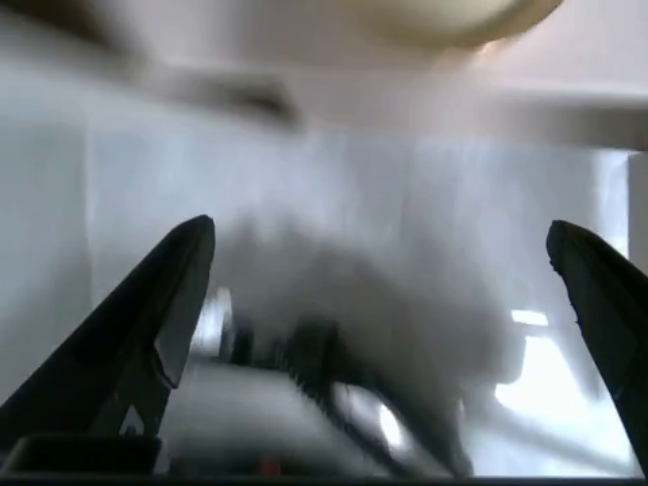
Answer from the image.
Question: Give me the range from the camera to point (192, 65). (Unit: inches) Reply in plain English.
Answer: The range from the camera to point (192, 65) is 10.1 in.

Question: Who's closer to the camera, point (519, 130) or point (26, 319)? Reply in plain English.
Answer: When point (519, 130) and point (26, 319) are compared by distance to the camera, the closer is point (519, 130).

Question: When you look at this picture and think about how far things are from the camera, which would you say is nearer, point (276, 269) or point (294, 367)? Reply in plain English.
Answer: Of point (294, 367) and point (276, 269), the one nearer the lens is point (294, 367).

